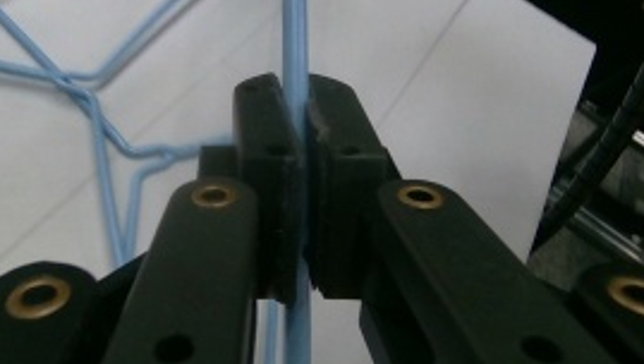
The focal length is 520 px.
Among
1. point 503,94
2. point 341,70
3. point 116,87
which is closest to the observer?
point 116,87

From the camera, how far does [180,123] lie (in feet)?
0.83

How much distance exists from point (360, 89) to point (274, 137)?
23.1 centimetres

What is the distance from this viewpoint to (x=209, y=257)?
66 millimetres

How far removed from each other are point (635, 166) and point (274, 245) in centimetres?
166.5

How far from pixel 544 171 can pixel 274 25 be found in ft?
0.63

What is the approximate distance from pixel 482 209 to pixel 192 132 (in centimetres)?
16.7

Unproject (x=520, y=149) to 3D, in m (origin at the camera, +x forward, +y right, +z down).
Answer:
(0.345, 0.123, -0.021)

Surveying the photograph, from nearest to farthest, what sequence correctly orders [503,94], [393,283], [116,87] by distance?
[393,283]
[116,87]
[503,94]

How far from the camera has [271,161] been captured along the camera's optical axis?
3.37 inches

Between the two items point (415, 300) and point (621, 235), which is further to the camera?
point (621, 235)

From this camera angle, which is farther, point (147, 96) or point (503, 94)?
point (503, 94)

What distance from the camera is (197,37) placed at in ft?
0.94

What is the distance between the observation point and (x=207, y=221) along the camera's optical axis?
7.3 centimetres

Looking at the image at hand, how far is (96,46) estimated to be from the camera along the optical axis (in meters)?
0.26

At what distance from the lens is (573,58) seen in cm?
42.1

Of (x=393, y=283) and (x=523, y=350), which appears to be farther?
(x=393, y=283)

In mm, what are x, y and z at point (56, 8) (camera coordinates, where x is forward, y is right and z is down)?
(256, -142, -93)

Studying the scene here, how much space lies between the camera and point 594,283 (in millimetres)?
70

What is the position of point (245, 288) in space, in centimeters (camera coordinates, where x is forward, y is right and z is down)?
(6.2, -0.9, 1.3)

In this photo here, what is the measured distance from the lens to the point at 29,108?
0.732 feet

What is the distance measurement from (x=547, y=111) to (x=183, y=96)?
25.2 centimetres
